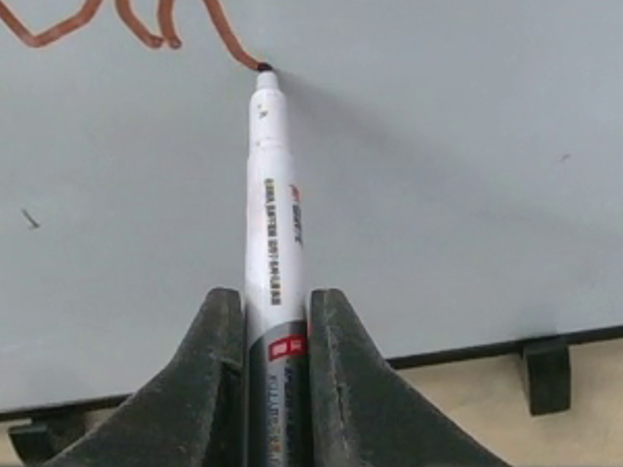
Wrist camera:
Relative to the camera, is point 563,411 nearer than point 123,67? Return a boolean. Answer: false
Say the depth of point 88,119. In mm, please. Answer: 202
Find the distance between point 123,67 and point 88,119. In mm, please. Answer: 17
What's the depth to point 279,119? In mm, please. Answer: 179
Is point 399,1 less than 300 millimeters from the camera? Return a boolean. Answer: true
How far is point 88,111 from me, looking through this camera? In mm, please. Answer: 201
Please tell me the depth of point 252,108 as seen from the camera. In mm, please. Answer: 185
